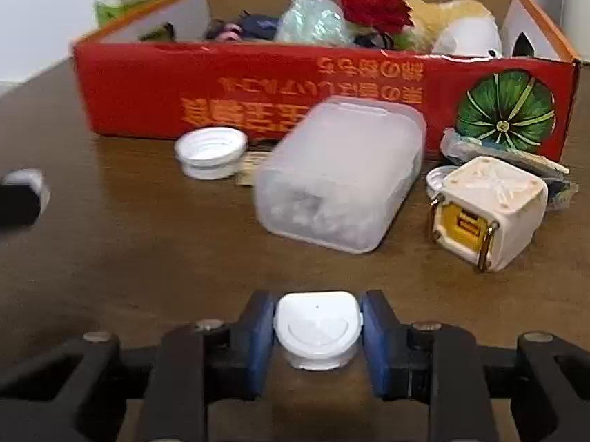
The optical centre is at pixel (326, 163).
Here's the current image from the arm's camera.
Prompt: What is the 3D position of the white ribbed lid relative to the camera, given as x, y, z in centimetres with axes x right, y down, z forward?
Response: (-6.4, -1.7, 29.8)

